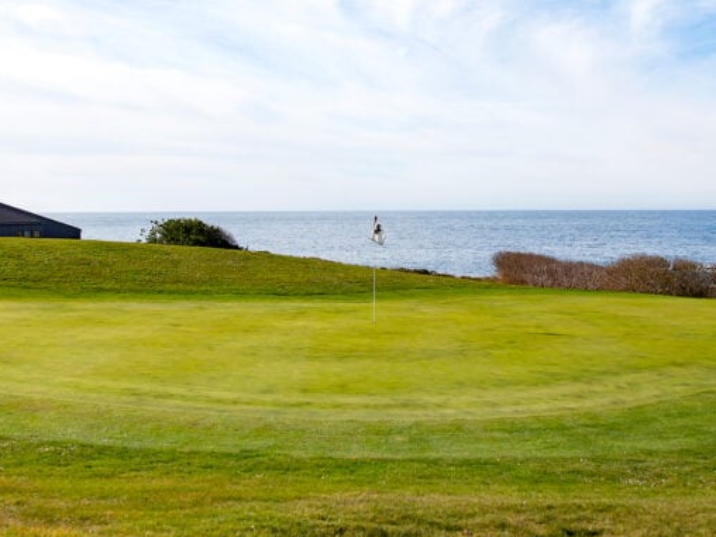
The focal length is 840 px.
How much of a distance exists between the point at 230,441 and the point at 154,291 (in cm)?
2142

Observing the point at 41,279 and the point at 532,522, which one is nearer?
the point at 532,522

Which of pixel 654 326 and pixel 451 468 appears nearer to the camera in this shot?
pixel 451 468

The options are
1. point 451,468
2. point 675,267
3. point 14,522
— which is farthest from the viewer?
point 675,267

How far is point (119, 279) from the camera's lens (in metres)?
33.9

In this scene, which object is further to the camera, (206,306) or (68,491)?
(206,306)

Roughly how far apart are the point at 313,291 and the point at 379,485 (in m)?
22.7

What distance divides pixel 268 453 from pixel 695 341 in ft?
37.1

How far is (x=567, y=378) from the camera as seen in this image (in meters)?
15.1

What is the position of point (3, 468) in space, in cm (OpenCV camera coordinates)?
(-404, 230, 1049)

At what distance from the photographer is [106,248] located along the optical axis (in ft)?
129

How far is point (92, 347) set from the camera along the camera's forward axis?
17833 millimetres

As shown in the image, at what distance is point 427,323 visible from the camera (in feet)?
68.9

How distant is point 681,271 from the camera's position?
44.5 metres

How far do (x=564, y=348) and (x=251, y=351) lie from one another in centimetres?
650

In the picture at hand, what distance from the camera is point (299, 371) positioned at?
51.4ft

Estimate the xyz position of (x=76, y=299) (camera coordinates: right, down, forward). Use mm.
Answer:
(-9175, 1003, 29517)

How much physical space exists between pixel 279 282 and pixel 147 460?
2279cm

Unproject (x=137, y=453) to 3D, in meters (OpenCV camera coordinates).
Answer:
(-2.74, 2.33, 11.23)

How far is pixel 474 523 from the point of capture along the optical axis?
26.9 feet

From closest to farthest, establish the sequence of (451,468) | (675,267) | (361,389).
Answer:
(451,468) → (361,389) → (675,267)

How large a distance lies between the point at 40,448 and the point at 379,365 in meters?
6.45

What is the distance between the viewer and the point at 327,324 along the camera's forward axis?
68.4 ft
